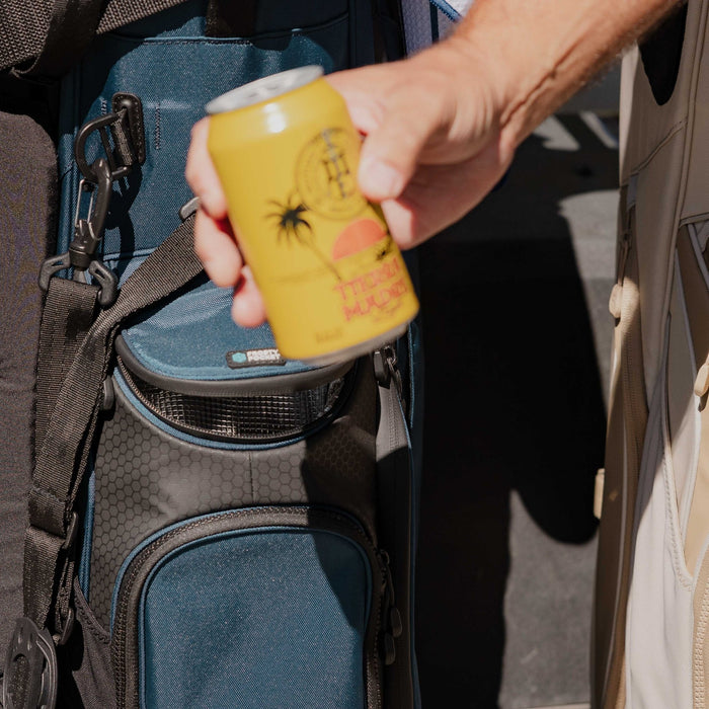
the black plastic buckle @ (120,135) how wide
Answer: 3.4cm
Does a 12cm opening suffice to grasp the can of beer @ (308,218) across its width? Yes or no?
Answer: yes
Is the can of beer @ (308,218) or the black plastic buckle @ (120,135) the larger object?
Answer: The can of beer comes out bigger.
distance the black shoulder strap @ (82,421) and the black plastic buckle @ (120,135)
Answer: ~15.1cm
